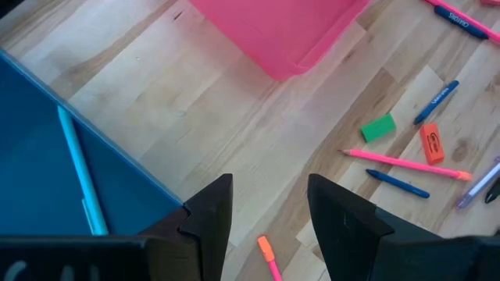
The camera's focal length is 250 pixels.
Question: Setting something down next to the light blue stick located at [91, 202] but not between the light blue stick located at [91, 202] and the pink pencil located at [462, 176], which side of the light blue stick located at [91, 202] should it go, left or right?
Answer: left

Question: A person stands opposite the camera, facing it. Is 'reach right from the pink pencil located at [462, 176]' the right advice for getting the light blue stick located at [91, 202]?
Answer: yes

